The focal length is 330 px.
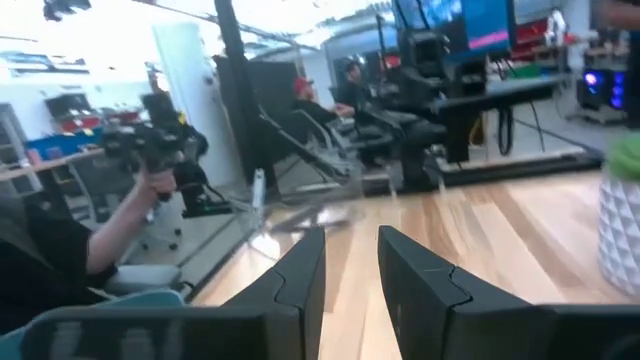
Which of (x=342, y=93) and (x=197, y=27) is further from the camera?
(x=197, y=27)

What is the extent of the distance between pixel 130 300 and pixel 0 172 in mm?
2987

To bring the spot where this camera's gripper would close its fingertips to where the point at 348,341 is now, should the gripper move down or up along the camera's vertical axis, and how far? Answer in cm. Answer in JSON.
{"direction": "down", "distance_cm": 16.1}

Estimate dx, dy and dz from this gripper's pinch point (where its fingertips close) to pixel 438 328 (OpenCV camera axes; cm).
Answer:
(1.3, 1.1, -4.5)

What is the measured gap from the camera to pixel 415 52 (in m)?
0.57

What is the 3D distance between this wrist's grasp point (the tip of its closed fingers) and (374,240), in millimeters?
484

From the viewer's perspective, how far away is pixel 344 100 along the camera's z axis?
3.97 metres

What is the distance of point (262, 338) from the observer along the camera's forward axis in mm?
35

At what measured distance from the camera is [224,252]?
0.66 m

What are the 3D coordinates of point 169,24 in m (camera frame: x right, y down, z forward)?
(-2.013, -2.072, 4.271)

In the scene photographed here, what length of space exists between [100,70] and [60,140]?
171.5cm

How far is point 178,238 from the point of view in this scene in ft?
10.83

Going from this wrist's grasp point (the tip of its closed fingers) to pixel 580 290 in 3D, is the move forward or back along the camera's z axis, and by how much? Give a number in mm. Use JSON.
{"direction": "forward", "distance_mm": 255}

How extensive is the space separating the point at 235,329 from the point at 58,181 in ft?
12.43

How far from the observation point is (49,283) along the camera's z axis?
0.71 m

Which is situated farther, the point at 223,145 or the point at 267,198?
the point at 223,145

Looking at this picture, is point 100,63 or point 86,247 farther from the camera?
point 100,63

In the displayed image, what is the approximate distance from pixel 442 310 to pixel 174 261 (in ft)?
10.04

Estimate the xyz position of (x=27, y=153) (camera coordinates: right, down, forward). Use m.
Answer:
(-2.465, -0.230, 2.699)

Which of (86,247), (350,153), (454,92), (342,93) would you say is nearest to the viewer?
(454,92)

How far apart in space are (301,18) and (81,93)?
10.610ft

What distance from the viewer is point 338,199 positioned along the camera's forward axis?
0.63 metres

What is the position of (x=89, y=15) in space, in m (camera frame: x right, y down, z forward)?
(-2.868, -2.045, 3.977)

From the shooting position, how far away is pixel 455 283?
0.07m

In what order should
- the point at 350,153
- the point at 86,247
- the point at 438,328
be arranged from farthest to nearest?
1. the point at 350,153
2. the point at 86,247
3. the point at 438,328

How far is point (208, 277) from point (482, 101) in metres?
1.01

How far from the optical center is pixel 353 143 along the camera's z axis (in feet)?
3.65
